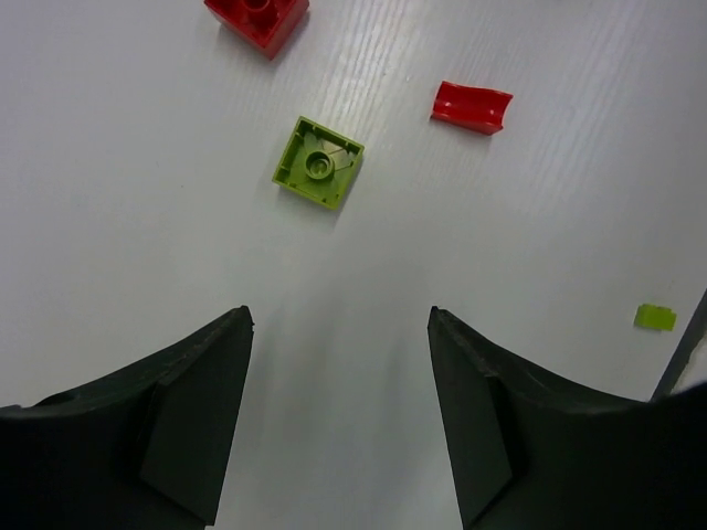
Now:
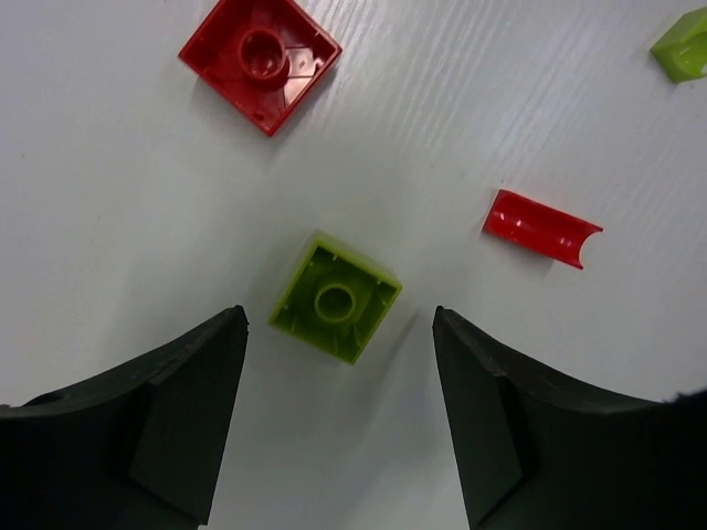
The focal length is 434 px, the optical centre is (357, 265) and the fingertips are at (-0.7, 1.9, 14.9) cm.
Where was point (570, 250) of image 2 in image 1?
[495, 117]
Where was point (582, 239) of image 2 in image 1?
[503, 108]
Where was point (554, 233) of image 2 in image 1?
[482, 108]
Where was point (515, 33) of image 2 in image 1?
out of view
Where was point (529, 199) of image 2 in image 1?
[461, 85]
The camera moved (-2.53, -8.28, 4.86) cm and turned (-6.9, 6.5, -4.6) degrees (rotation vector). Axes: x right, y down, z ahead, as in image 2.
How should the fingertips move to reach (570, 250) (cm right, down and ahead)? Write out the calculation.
Same point in image 1: (495, 117)
Lens distortion: small
With the camera's turn undone = (495, 117) rotated by (6.9, -6.5, 4.6) degrees = (461, 72)
Parallax in y = 72 − 250 = -178 px
Pixels from centre = 72 − 265 = -193 px
Depth = (focal length × move down − pixels from centre × move ahead) / parallax = (434 × (-8.28) − (-193) × 4.86) / (-178) = (-3593.52 − (-937.98)) / (-178) = -2655.54 / (-178) = 14.9 cm
Right of the camera = (x − centre x) × depth / focal length = (570 − 357) × 14.9 / 434 = 7.3 cm
Down from the camera = (y − centre y) × depth / focal length = (250 − 265) × 14.9 / 434 = -0.5 cm
From the fingertips = (right, down, depth) − fingertips = (7.3, -0.5, 14.9) − (-0.7, 1.9, 14.9) = (8.0, -2.4, 0.0) cm
Between the fingers? no
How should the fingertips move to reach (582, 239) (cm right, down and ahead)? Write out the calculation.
Same point in image 1: (503, 108)
Lens distortion: small
With the camera's turn undone = (503, 108) rotated by (6.9, -6.5, 4.6) degrees = (470, 63)
Parallax in y = 63 − 239 = -176 px
Pixels from centre = 63 − 265 = -202 px
Depth = (focal length × move down − pixels from centre × move ahead) / parallax = (434 × (-8.28) − (-202) × 4.86) / (-176) = (-3593.52 − (-981.72)) / (-176) = -2611.8 / (-176) = 14.8 cm
Right of the camera = (x − centre x) × depth / focal length = (582 − 357) × 14.8 / 434 = 7.7 cm
Down from the camera = (y − centre y) × depth / focal length = (239 − 265) × 14.8 / 434 = -0.9 cm
From the fingertips = (right, down, depth) − fingertips = (7.7, -0.9, 14.8) − (-0.7, 1.9, 14.9) = (8.4, -2.8, -0.1) cm
Between the fingers? no
